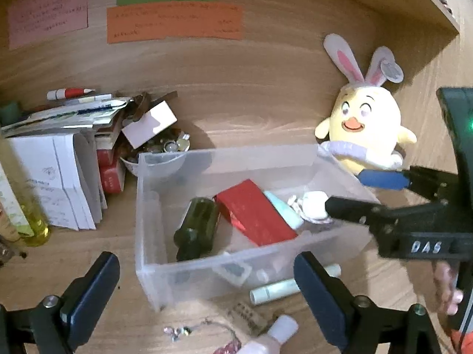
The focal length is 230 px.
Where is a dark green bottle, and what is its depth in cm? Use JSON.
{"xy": [193, 238], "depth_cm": 22.0}
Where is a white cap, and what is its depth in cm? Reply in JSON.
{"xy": [284, 328], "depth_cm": 15.6}
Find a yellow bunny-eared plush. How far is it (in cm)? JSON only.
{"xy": [364, 118], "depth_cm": 30.8}
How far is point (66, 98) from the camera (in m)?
0.286
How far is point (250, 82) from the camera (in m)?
0.360
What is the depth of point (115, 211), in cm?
30.1
